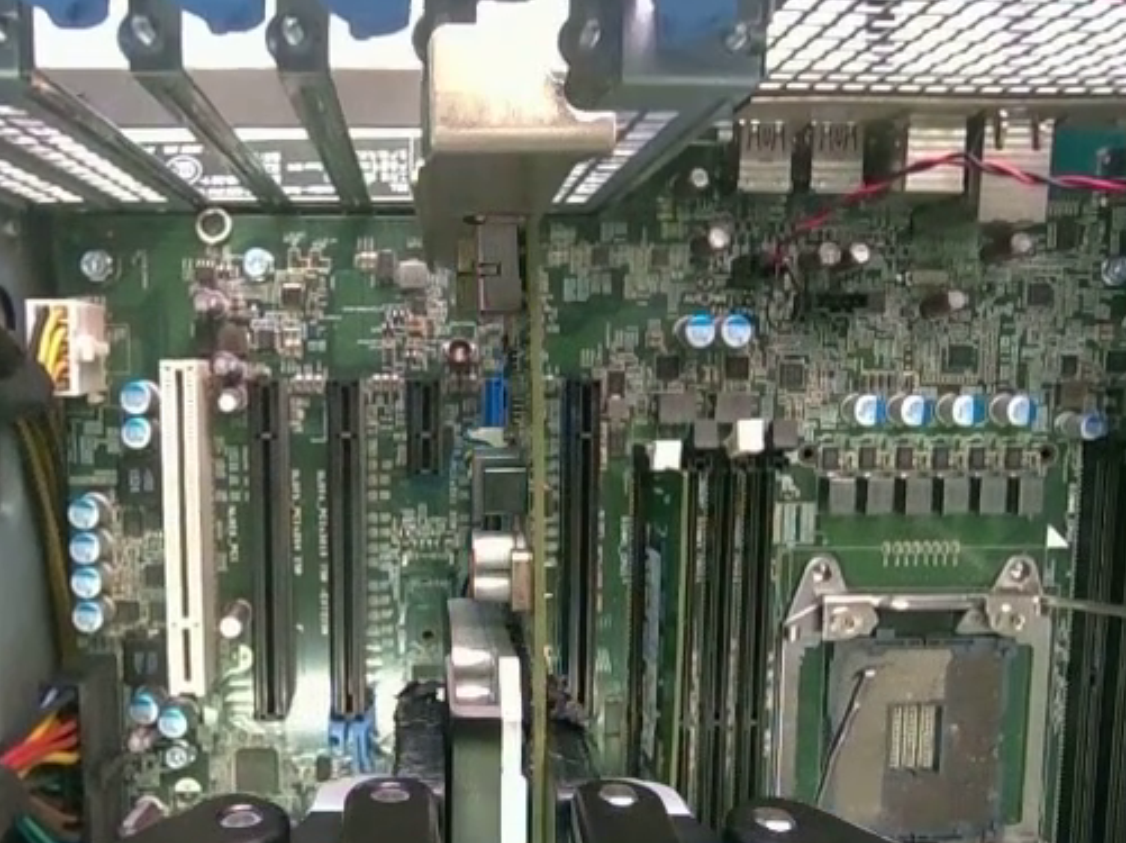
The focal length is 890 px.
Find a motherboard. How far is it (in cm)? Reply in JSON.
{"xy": [816, 434], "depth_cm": 23.7}
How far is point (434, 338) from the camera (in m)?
0.233
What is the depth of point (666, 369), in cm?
23.4
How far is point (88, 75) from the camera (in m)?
0.128
